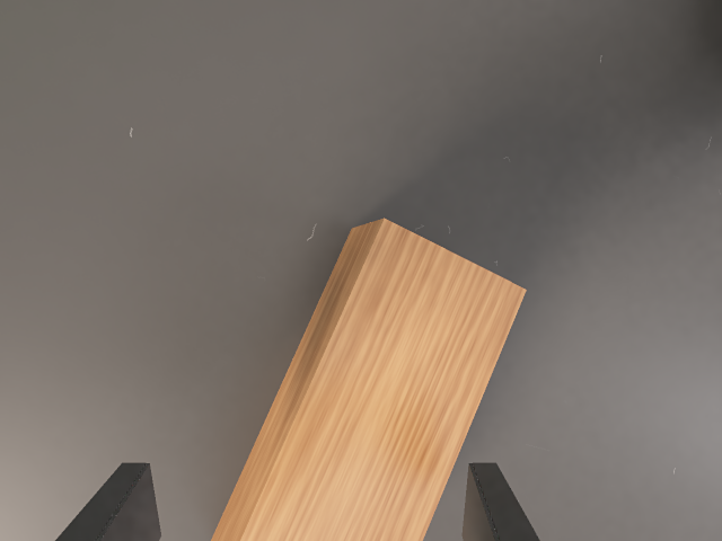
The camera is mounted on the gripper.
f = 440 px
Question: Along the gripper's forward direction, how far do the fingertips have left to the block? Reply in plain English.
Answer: Roughly 1.6 cm.

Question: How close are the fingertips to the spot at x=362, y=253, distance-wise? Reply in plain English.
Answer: It's 5.8 cm.

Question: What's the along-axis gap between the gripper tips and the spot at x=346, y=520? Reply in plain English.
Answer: About 0.7 cm.

